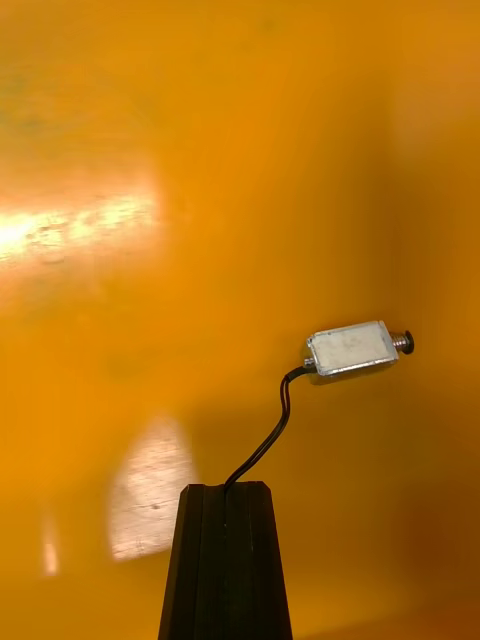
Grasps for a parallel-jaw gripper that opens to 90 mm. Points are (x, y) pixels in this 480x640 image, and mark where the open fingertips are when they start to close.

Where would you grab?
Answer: [[279, 361], [417, 339]]

